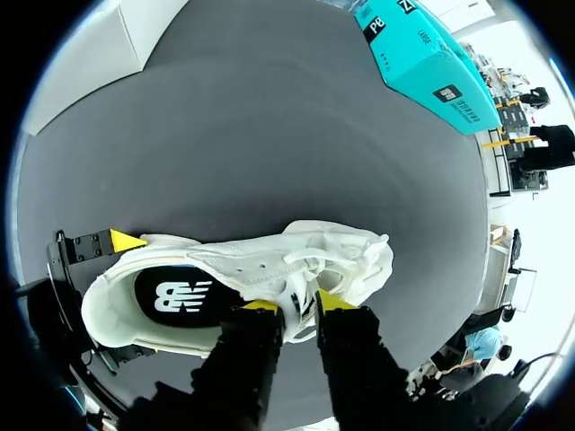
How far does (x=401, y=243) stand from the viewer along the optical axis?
265 mm

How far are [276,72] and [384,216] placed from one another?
9.83 inches

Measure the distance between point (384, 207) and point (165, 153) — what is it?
0.933 ft

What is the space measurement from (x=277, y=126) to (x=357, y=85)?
0.163 meters

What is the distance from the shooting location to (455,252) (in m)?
0.347

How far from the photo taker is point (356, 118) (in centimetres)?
23.2

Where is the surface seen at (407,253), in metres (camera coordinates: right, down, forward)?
(0.174, 0.054, 0.271)

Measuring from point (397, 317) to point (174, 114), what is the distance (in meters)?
0.448

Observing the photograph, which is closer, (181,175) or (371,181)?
(181,175)

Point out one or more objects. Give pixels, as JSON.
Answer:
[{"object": "tongue", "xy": [300, 268]}]

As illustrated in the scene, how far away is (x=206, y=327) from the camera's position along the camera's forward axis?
14.0 cm

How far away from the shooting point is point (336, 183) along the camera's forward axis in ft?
0.729

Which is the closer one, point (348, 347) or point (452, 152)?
point (348, 347)

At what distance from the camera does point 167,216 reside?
159mm

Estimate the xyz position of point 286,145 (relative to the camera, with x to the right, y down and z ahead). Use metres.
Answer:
(-0.017, -0.085, 0.200)

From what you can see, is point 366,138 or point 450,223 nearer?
point 366,138

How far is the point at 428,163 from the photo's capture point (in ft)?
0.960

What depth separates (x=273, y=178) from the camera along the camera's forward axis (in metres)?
0.196
